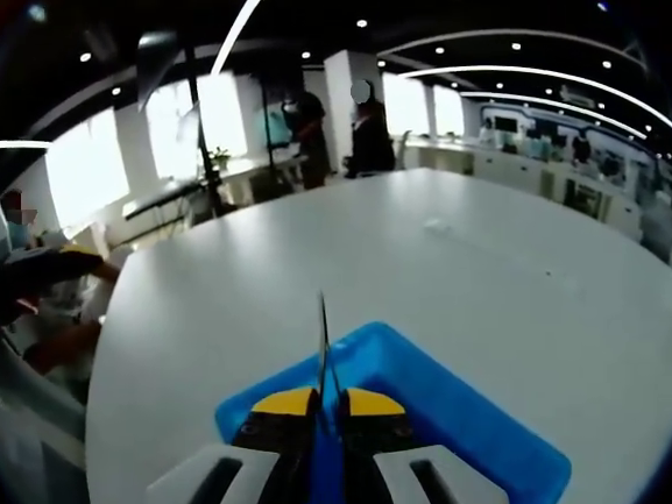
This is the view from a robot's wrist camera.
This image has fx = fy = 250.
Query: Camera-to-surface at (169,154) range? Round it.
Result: 295 cm.
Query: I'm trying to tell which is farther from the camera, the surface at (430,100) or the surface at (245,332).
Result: The surface at (430,100).
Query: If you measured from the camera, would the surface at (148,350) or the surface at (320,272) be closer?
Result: The surface at (148,350).
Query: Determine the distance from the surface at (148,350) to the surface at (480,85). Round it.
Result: 639 cm.
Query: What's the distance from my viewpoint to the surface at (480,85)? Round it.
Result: 389 cm.
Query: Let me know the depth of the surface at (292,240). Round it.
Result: 44 cm.
